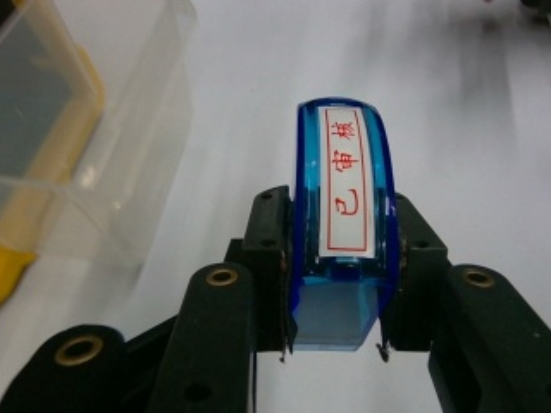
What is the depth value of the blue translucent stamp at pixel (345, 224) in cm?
7.1cm
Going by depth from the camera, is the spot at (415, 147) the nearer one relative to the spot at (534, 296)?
no
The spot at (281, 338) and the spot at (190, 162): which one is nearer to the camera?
the spot at (281, 338)
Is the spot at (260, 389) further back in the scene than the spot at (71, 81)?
no
